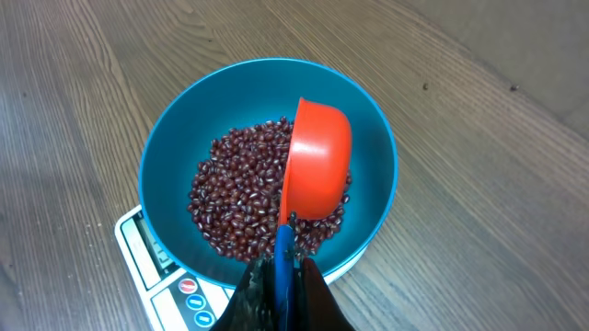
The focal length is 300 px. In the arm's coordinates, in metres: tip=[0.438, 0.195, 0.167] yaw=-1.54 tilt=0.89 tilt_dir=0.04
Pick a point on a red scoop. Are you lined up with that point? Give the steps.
Red scoop: pixel (317, 157)
Where the gripper would land if it went straight down: (291, 273)
Gap right in the image ≈ 0.011 m
Gap up in the image ≈ 0.050 m
Image right, in the arm's axes = (cos(yaw), sin(yaw)) = (cos(-1.54), sin(-1.54)) = (0.031, -1.000)
Image up, in the arm's axes = (-sin(yaw), cos(yaw)) = (1.000, 0.031)
Move = gap right × image right + gap up × image up = 0.011 × (0.031, -1.000) + 0.050 × (1.000, 0.031) = (0.050, -0.009) m
Target = tip + move = (0.438, 0.195) + (0.050, -0.009) = (0.488, 0.186) m
Length of the move = √(0.050² + (-0.009)²) = 0.051 m
Lined up (within 0.02 m)? 0.051 ≥ 0.02, so no
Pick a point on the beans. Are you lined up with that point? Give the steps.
Beans: pixel (230, 199)
Where the gripper would land if it went straight down: (291, 273)
Gap right in the image ≈ -0.049 m
Gap up in the image ≈ 0.068 m
Image right, in the arm's axes = (cos(yaw), sin(yaw)) = (cos(-1.54), sin(-1.54)) = (0.031, -1.000)
Image up, in the arm's axes = (-sin(yaw), cos(yaw)) = (1.000, 0.031)
Move = gap right × image right + gap up × image up = -0.049 × (0.031, -1.000) + 0.068 × (1.000, 0.031) = (0.066, 0.051) m
Target = tip + move = (0.438, 0.195) + (0.066, 0.051) = (0.504, 0.246) m
Length of the move = √(0.066² + 0.051²) = 0.083 m
Lined up (within 0.02 m)? 0.083 ≥ 0.02, so no
